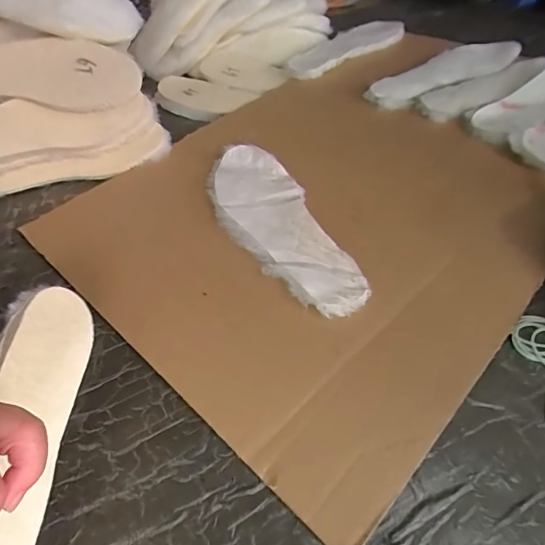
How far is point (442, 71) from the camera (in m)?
0.67
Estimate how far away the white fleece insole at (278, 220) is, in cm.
46.4
